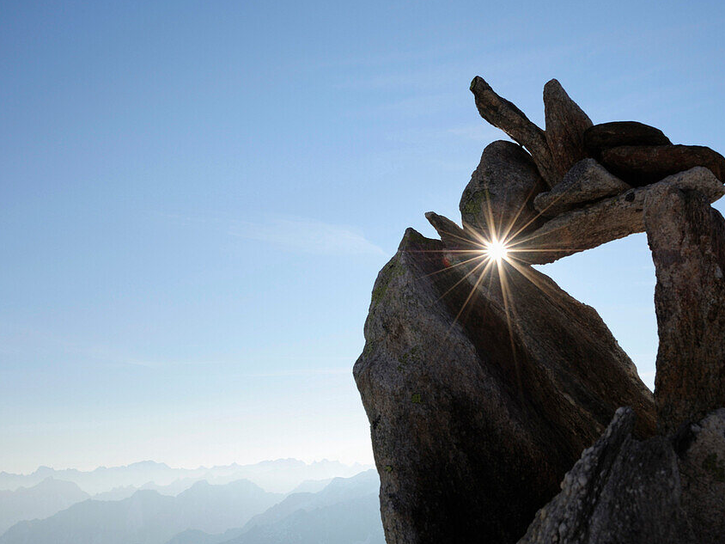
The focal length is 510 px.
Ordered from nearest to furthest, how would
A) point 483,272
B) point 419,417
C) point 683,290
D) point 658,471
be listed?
point 658,471 < point 683,290 < point 419,417 < point 483,272

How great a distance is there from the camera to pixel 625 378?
21079 millimetres

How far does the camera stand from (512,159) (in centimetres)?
2156

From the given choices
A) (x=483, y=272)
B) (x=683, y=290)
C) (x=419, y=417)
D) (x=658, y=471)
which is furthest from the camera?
(x=483, y=272)

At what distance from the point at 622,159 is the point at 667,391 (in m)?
8.33

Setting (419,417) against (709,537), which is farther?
(419,417)

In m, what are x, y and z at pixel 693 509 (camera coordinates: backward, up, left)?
(-10.35, -4.84, -6.79)

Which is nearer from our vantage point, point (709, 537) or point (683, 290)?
point (709, 537)

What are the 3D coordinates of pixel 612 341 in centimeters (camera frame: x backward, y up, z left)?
(-2371, -325, -1174)

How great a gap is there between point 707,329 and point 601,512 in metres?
6.77

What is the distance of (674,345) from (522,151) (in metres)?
11.3

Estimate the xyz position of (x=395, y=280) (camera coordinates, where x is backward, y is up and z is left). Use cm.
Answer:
(-1873, -32, -127)

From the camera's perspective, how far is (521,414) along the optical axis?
16.2m

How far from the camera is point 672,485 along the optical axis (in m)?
9.34

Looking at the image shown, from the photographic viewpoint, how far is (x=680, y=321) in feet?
44.7

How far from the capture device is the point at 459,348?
16789 mm

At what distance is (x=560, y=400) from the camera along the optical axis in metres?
16.8

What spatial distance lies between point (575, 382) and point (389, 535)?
819cm

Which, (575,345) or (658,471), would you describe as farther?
(575,345)

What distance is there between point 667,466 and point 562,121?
13494mm

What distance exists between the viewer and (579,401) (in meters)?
16.6

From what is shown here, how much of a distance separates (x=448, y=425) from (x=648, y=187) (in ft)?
33.7

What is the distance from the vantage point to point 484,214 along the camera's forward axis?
68.1 ft
